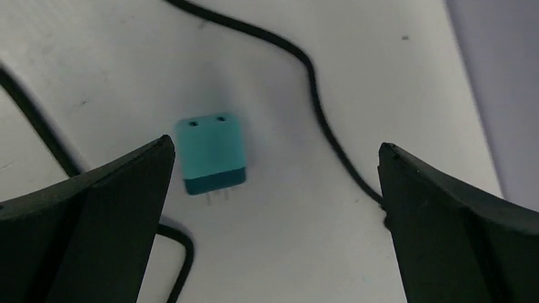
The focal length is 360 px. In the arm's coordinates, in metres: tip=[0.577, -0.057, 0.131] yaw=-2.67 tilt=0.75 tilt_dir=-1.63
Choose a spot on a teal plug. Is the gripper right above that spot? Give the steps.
Teal plug: pixel (211, 148)
Spot straight below the gripper: (215, 95)
Offset right in the picture ≈ -0.009 m
Offset up in the picture ≈ -0.029 m
Picture right, in the arm's axes = (cos(yaw), sin(yaw)) = (cos(-2.67), sin(-2.67)) = (-0.891, -0.454)
Picture up, in the arm's axes = (-sin(yaw), cos(yaw)) = (0.454, -0.891)
Move = offset right × picture right + offset up × picture up = -0.009 × (-0.891, -0.454) + (-0.029) × (0.454, -0.891) = (-0.005, 0.030) m
New position = tip + move = (0.577, -0.057) + (-0.005, 0.030) = (0.572, -0.027) m
Distance to move = √((-0.005)² + 0.030²) = 0.030 m
Lined up (within 0.02 m)? 0.030 ≥ 0.02, so no
